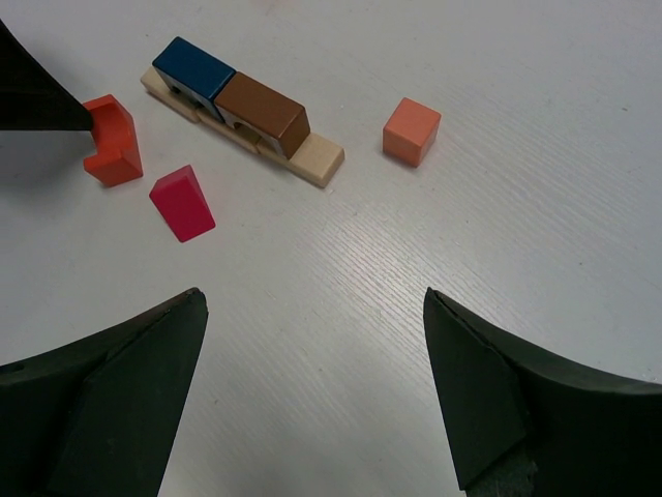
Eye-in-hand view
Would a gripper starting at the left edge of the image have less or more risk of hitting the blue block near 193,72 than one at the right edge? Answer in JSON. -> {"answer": "more"}
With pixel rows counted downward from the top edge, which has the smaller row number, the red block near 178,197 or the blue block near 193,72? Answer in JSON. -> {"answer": "the blue block"}
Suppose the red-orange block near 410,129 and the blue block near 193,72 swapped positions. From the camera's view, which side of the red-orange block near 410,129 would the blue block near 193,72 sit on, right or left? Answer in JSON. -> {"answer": "right"}
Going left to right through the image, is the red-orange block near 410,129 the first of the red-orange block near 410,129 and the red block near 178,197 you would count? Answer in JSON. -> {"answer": "no"}
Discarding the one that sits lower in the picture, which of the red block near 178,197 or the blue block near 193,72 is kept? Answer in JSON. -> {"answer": "the blue block"}
